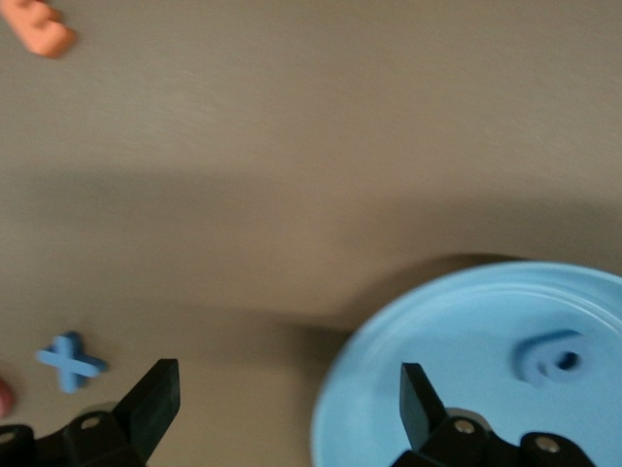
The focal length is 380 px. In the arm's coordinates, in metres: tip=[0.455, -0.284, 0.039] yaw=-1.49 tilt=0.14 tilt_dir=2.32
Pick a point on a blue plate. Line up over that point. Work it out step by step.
Blue plate: at (478, 326)
Going straight down, the gripper lands at: (304, 335)
Gap right in the picture ≈ 0.090 m
Gap up in the picture ≈ 0.012 m
Picture right, in the arm's axes = (cos(yaw), sin(yaw)) = (cos(-1.49), sin(-1.49)) = (0.081, -0.997)
Picture up, in the arm's axes = (-sin(yaw), cos(yaw)) = (0.997, 0.081)
Move = gap right × picture right + gap up × picture up = 0.090 × (0.081, -0.997) + 0.012 × (0.997, 0.081) = (0.019, -0.089) m
Target = tip + move = (0.455, -0.284) + (0.019, -0.089) = (0.474, -0.373) m
Distance to move = √(0.019² + (-0.089)²) = 0.091 m
Lined up before the move (within 0.02 m)? 0.091 ≥ 0.02, so no
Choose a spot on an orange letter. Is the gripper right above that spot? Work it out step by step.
Orange letter: at (31, 18)
Going straight down, the gripper lands at: (304, 335)
Gap right in the picture ≈ -0.129 m
Gap up in the picture ≈ 0.165 m
Picture right, in the arm's axes = (cos(yaw), sin(yaw)) = (cos(-1.49), sin(-1.49)) = (0.081, -0.997)
Picture up, in the arm's axes = (-sin(yaw), cos(yaw)) = (0.997, 0.081)
Move = gap right × picture right + gap up × picture up = -0.129 × (0.081, -0.997) + 0.165 × (0.997, 0.081) = (0.154, 0.142) m
Target = tip + move = (0.455, -0.284) + (0.154, 0.142) = (0.609, -0.142) m
Distance to move = √(0.154² + 0.142²) = 0.209 m
Lined up (within 0.02 m)? 0.209 ≥ 0.02, so no
